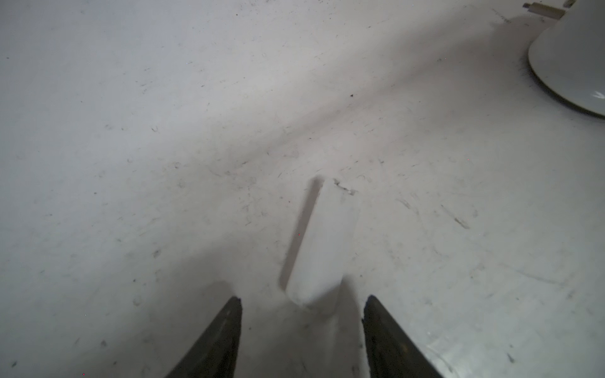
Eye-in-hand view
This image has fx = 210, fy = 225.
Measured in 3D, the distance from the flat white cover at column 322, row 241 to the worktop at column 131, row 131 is 14.4cm.
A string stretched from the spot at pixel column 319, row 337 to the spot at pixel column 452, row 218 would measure 9.2cm.
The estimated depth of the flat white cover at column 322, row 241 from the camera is 11.5cm.
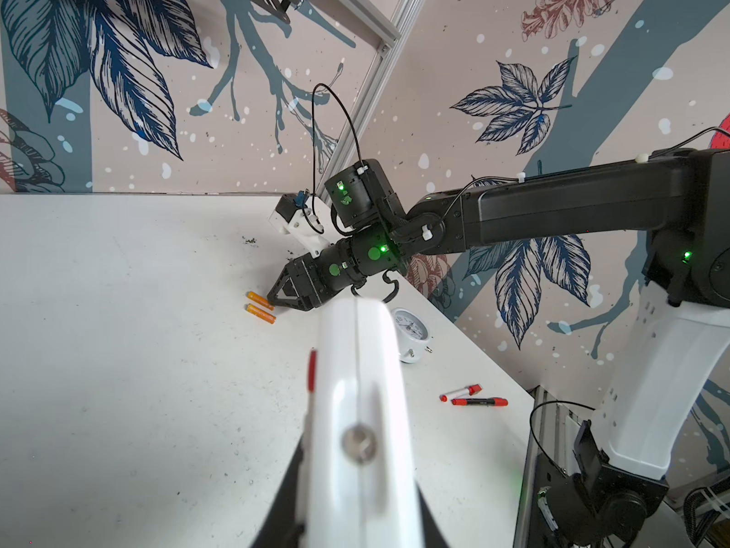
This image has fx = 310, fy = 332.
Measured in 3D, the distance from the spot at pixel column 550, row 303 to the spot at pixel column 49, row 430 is 78.4cm.
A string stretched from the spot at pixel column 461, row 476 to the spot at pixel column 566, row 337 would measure 40.5cm.
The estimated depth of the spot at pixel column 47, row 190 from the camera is 42.3cm.
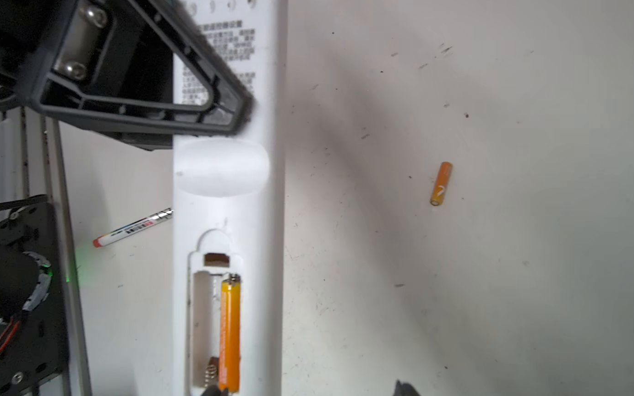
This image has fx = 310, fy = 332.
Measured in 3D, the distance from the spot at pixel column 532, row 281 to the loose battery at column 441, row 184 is 10.7cm.
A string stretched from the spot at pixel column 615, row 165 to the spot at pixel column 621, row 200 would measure 3.5cm.
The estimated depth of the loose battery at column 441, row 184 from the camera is 29.9cm.
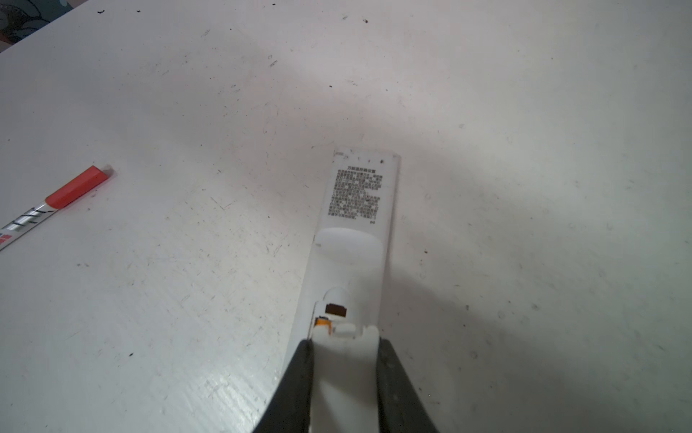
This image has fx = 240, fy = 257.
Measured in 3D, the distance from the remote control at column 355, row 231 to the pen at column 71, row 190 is 22.0cm.
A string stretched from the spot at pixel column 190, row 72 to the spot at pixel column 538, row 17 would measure 35.2cm.
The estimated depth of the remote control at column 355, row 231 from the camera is 16.2cm.
